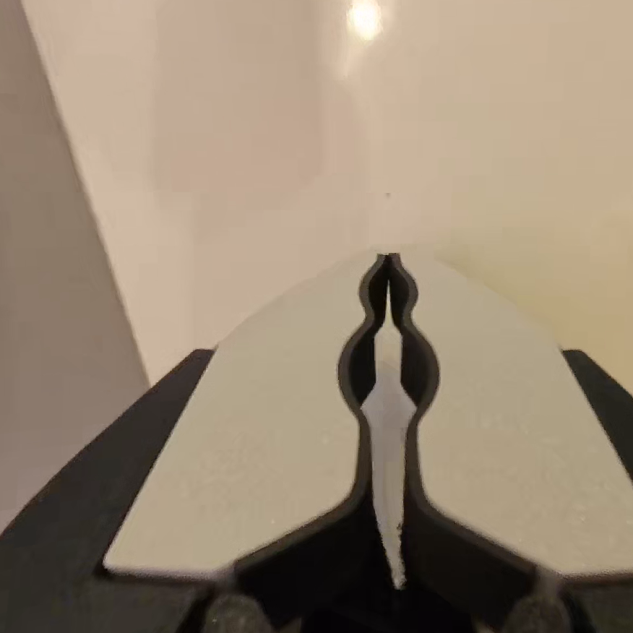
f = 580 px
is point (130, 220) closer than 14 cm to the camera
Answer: No
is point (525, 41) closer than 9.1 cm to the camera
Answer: No
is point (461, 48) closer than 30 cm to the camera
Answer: Yes
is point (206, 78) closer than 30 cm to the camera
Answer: Yes
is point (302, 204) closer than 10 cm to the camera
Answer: No
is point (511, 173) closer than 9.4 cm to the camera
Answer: No
